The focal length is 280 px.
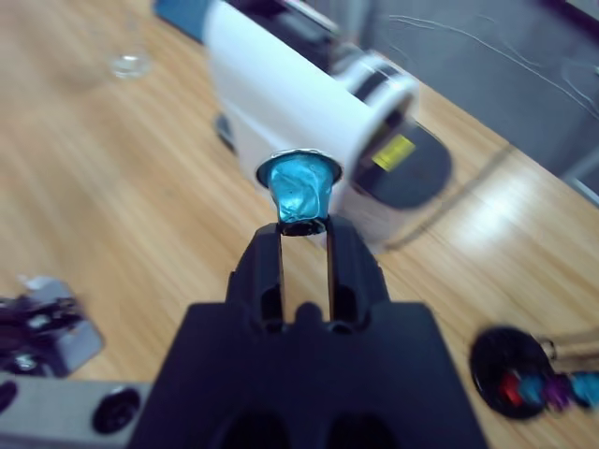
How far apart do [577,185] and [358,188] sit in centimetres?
182.3

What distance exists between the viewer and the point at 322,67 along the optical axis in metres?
0.223

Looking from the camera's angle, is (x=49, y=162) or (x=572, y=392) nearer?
(x=572, y=392)

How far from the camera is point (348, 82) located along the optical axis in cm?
21.7

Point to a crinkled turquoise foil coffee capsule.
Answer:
(299, 190)

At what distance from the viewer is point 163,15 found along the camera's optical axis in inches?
22.20

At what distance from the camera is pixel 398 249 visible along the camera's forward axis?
0.406 meters

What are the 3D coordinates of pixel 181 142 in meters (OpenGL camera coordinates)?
(-0.203, 0.153, -0.447)

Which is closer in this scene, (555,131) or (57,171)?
(57,171)

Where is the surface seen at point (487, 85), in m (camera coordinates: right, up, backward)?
(1.199, 1.012, -1.832)

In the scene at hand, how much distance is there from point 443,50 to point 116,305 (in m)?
2.454

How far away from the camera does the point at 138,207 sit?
15.47 inches

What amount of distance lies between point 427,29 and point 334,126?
246.8 centimetres

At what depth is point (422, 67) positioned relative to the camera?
1844 millimetres

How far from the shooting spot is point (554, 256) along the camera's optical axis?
42.4 cm

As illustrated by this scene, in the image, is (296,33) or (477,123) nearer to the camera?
(296,33)

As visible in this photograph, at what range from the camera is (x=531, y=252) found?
1.389ft

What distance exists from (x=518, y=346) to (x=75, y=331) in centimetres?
53.7
